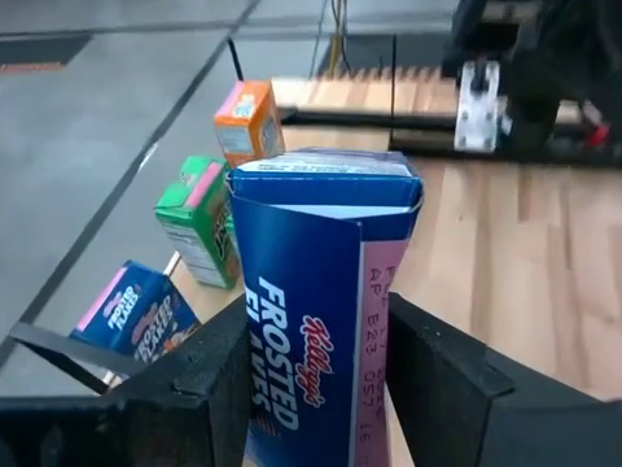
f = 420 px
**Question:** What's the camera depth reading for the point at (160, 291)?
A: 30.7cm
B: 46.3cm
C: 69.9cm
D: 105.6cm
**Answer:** A

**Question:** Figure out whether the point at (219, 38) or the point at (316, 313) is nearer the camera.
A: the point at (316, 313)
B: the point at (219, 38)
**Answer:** A

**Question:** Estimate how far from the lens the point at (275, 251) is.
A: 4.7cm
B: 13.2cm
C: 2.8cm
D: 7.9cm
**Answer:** D

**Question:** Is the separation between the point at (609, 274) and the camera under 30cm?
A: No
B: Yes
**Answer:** A

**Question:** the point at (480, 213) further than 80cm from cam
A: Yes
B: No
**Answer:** B

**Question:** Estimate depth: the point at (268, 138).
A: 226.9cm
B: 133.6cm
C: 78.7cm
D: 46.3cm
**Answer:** D

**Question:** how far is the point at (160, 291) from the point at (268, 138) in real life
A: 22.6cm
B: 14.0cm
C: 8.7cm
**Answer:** A

